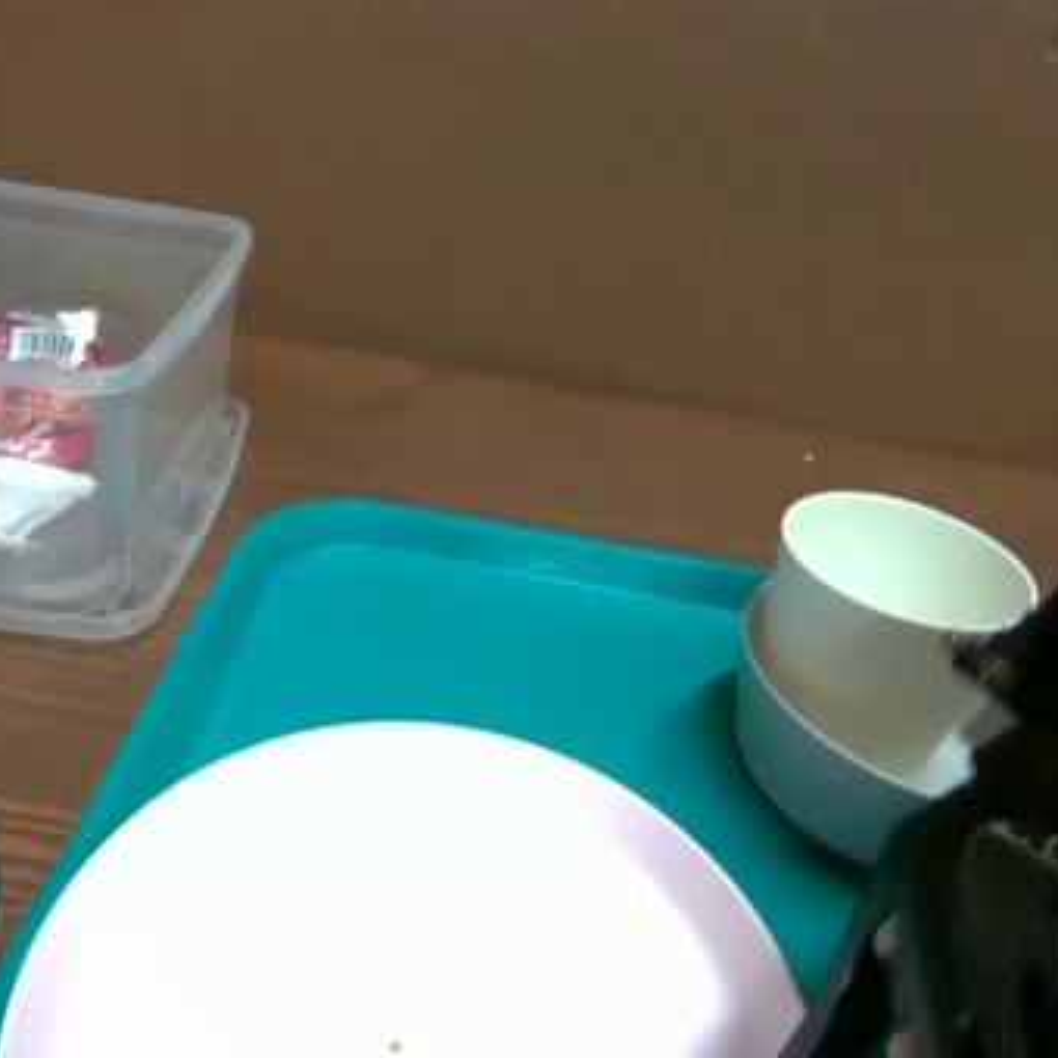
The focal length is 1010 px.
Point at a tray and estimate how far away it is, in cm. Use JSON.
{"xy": [393, 611], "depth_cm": 39.4}
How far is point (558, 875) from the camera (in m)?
0.283
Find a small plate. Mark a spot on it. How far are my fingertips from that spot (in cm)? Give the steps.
Where the fingertips would meet: at (472, 859), depth: about 9.5 cm
Small plate: at (393, 888), depth: about 27.4 cm
Ahead = object depth - fingertip depth = 27.4 - 9.5 = 17.9 cm
Right of the fingertips: about -2.3 cm
Down from the fingertips: about 7.1 cm
Distance = sqrt(ahead^2 + right^2 + down^2) = sqrt(17.9^2 + (-2.3)^2 + 7.1^2) = 19.4 cm
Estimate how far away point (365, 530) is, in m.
0.428
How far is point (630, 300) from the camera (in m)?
0.591
